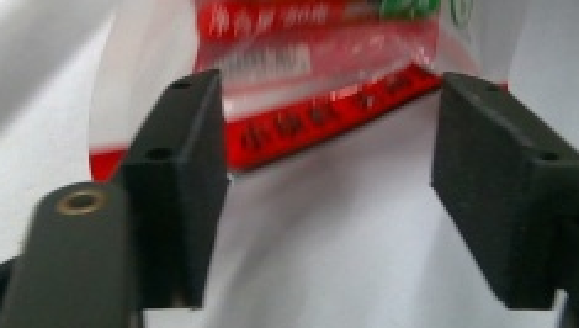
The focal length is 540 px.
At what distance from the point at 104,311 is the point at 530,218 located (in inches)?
2.33

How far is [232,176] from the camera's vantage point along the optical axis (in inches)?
5.88

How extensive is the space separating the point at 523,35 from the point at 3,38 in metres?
0.173

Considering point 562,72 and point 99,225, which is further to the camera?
point 562,72

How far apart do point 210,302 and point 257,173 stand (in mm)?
37

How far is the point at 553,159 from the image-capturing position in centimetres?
7.6

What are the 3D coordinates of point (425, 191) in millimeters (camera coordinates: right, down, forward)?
(38, 8, 152)

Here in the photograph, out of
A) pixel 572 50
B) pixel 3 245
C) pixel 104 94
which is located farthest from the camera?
pixel 572 50

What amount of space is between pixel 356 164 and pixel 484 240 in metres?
0.066

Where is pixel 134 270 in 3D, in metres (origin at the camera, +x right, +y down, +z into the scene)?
(-0.019, 0.013, 0.066)

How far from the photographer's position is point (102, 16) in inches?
6.80

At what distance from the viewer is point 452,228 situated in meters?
0.147

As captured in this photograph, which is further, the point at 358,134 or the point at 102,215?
the point at 358,134

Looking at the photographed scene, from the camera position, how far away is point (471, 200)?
95 mm

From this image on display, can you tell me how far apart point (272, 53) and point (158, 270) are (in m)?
0.074

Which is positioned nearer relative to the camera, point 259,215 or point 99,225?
point 99,225

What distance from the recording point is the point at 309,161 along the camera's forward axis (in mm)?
153

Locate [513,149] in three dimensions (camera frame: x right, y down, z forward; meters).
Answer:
(0.034, -0.002, 0.080)

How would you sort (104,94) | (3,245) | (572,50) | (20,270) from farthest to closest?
(572,50)
(104,94)
(3,245)
(20,270)

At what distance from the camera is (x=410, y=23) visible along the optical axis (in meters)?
0.151

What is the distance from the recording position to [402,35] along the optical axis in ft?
0.500

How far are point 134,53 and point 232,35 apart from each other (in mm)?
51

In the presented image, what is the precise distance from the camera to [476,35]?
0.178m
